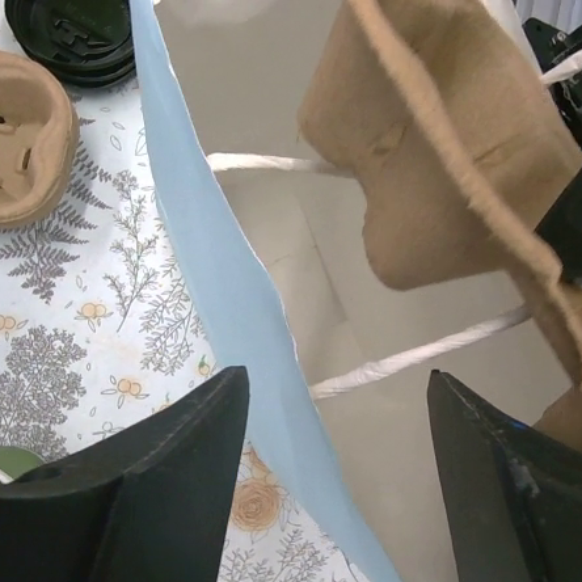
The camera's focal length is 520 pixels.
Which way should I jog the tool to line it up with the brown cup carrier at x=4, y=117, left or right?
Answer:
My answer: left.
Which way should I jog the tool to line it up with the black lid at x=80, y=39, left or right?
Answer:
My answer: left.
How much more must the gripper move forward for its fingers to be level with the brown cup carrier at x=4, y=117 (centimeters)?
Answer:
Something like 24.2 centimeters.
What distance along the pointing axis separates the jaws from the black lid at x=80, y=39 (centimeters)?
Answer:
About 30.2 centimeters, forward only.
